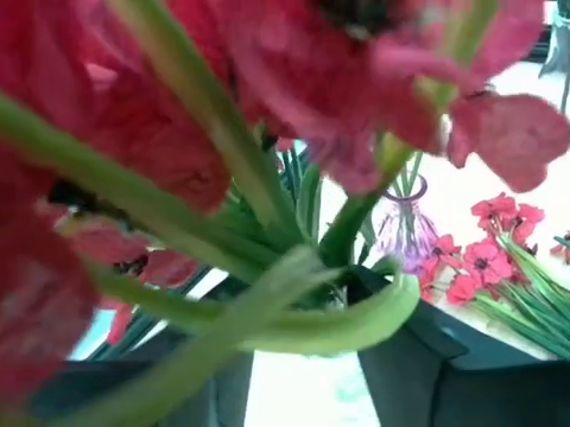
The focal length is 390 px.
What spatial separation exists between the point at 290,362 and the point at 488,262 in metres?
0.200

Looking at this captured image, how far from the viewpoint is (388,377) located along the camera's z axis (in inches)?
3.10

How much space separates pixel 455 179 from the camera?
0.465m

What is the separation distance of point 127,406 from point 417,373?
50 millimetres

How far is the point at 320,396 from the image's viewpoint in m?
0.332

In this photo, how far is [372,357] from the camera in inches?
3.43

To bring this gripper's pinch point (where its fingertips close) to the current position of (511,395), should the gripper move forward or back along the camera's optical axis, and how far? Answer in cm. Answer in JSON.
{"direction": "back", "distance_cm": 6.4}

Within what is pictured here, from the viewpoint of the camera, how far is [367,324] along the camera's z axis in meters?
0.075

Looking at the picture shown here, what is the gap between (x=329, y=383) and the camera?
0.336 metres

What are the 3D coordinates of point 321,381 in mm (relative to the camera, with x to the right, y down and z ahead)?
(32, 149, 339)

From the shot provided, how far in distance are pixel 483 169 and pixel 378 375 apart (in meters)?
0.446

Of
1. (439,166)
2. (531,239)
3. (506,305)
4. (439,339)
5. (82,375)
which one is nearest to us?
(82,375)

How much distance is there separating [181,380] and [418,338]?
42 mm

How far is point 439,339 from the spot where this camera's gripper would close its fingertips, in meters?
0.049

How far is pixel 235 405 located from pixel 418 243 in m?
0.311

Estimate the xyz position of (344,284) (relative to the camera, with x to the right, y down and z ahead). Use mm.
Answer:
(15, 18, 99)

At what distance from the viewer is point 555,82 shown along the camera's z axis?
43.7 centimetres

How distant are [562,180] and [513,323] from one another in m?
0.192

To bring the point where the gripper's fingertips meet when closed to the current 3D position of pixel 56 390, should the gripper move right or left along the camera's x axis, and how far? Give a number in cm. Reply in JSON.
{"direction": "left", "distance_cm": 2.7}

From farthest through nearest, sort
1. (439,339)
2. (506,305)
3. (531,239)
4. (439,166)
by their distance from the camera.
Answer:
1. (439,166)
2. (531,239)
3. (506,305)
4. (439,339)

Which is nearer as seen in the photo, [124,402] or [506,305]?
[124,402]

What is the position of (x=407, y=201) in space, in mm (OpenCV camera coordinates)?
(106, -11, 338)

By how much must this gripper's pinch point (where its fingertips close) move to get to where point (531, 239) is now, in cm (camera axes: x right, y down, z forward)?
(23.9, 0.5, 28.1)

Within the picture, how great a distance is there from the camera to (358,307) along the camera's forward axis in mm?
78

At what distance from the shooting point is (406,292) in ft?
0.272

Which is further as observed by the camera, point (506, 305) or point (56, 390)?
point (506, 305)

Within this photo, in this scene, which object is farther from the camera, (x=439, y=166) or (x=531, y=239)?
(x=439, y=166)
